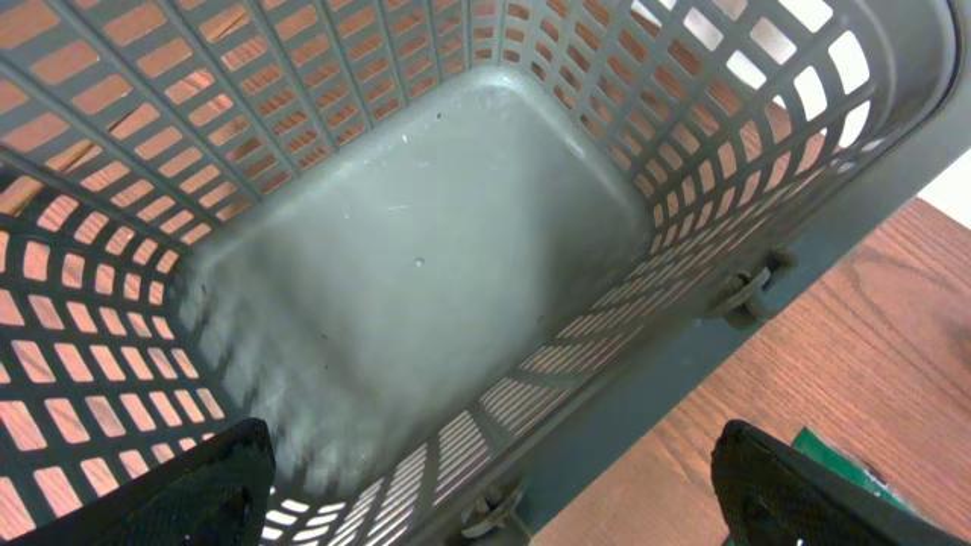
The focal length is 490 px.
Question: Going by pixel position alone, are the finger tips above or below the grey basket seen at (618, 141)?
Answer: The finger tips appear below the grey basket seen at (618, 141) in the picture.

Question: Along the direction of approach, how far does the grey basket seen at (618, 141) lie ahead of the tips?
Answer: Roughly 32.8 cm ahead of the tips.

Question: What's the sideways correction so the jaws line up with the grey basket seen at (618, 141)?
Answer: Around 10.3 cm to the right.

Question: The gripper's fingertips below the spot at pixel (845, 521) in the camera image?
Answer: No.

